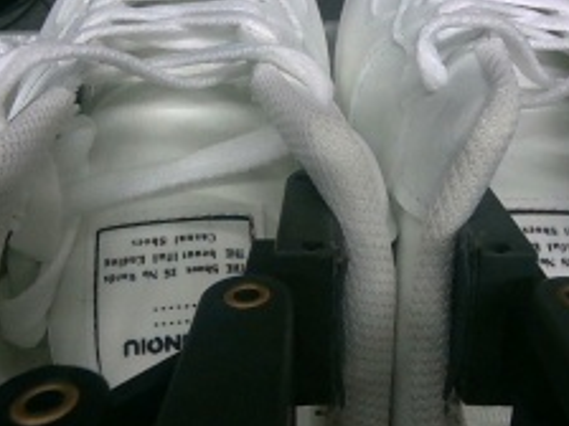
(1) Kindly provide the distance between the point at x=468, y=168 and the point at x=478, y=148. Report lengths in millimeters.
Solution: 4 mm
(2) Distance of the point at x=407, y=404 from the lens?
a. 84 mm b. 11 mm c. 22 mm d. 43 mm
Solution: a. 84 mm
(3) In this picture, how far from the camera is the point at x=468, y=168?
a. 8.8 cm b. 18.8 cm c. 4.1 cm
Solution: a. 8.8 cm
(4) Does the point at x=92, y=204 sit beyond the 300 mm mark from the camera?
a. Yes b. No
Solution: b. No
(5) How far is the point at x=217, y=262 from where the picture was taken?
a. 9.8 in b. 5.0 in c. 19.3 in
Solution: b. 5.0 in
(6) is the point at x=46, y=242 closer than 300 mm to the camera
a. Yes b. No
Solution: a. Yes
